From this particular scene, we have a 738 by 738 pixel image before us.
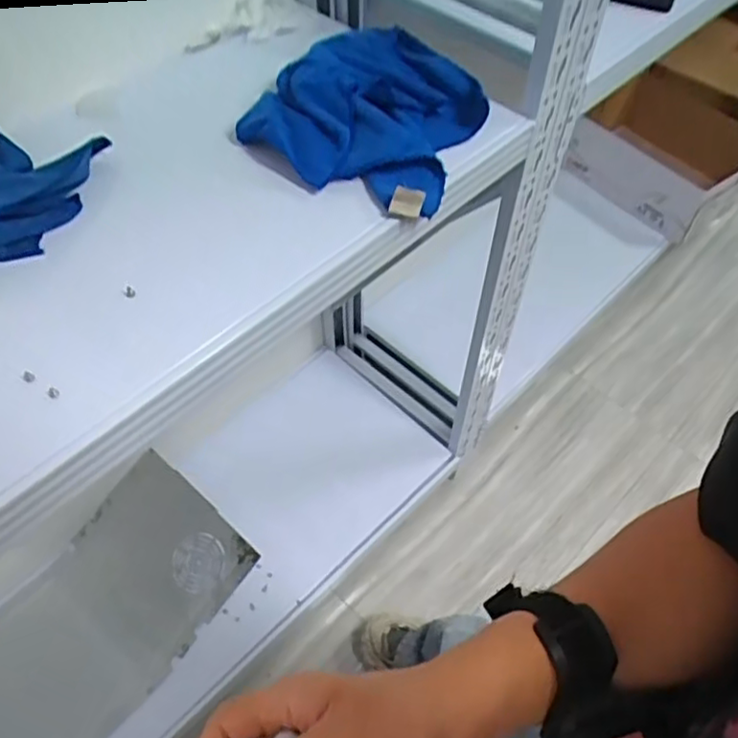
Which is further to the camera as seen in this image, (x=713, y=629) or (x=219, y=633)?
(x=219, y=633)

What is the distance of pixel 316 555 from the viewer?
1.303m

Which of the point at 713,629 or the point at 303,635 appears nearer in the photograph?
the point at 713,629

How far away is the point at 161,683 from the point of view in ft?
3.592

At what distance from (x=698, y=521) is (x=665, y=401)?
1.327 metres

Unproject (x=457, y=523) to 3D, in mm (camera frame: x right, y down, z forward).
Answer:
(189, 330, 1410)

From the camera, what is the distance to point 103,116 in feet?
2.458

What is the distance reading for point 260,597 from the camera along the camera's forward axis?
3.906 ft

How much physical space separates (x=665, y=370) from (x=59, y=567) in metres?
1.397

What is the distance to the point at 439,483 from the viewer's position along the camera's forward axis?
139.5 centimetres

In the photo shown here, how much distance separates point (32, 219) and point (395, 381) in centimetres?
94.3

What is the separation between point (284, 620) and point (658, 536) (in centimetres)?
94.4

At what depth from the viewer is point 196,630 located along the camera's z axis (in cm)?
112.1

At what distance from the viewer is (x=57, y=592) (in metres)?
1.164

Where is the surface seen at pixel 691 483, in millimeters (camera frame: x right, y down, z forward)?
(692, 246, 1418)

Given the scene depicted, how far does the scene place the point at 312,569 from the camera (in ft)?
4.237

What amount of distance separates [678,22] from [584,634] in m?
0.844

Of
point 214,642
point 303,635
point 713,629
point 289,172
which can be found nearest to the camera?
point 713,629

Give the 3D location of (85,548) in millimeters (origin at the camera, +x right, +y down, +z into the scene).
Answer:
(-533, 338, 1244)

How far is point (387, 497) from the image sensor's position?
1.363m

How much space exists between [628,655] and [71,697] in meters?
1.004

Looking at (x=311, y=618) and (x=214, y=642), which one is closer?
(x=214, y=642)

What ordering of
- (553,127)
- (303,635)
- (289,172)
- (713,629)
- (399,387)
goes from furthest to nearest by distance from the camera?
(399,387), (303,635), (553,127), (289,172), (713,629)
